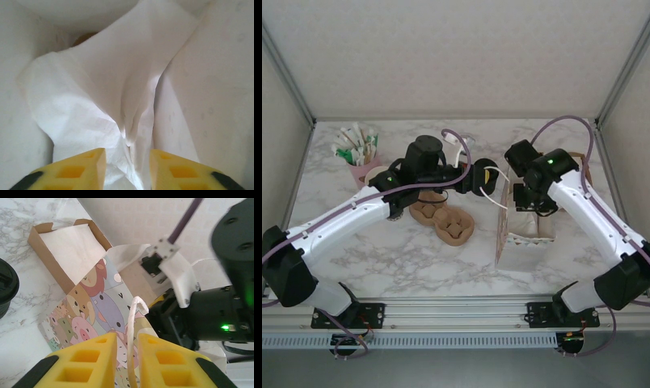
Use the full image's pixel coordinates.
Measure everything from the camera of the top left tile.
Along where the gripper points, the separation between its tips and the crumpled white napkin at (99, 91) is 2.9 centimeters.
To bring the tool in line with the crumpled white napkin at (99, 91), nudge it left.
